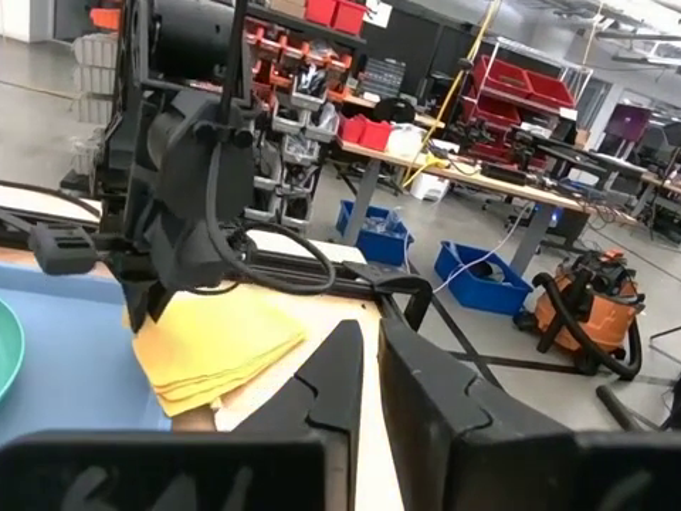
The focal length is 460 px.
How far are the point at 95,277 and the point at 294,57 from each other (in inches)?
70.94

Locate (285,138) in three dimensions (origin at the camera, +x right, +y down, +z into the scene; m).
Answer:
(-0.260, -0.551, 2.154)

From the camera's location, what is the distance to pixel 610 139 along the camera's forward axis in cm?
452.8

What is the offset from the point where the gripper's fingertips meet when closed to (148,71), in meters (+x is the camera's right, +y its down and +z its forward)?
(-0.136, -0.143, 0.194)

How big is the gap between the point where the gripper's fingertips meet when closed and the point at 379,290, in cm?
56.4

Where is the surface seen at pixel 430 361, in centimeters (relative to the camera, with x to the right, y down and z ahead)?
(1.6, 1.8, 8.0)

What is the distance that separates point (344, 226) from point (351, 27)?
1326mm

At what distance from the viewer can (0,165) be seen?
2514 millimetres

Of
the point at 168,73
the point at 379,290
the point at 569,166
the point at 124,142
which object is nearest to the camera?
the point at 168,73

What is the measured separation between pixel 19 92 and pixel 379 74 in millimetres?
3359

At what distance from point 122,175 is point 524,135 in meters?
3.643

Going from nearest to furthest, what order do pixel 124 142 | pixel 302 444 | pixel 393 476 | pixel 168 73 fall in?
pixel 302 444
pixel 168 73
pixel 393 476
pixel 124 142

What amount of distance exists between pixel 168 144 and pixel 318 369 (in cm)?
22.8

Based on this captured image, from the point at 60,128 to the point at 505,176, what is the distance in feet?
10.446

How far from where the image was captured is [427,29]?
4679mm

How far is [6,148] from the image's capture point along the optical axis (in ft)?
9.029

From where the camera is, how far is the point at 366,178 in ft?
8.440

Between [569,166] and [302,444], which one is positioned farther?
[569,166]

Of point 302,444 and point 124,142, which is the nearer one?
point 302,444

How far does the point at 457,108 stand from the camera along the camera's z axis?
4607mm

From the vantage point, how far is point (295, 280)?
25.10 inches

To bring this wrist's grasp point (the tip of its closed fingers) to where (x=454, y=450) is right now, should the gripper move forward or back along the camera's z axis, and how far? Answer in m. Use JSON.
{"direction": "back", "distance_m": 0.052}

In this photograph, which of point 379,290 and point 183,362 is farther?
point 379,290

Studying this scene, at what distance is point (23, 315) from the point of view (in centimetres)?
43.4

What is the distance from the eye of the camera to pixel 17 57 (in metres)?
4.820

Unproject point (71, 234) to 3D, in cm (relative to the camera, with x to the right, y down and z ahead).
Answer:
(-20.3, -1.5, 33.5)

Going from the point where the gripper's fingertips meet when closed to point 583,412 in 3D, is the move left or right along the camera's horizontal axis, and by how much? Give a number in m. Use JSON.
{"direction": "right", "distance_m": 1.103}
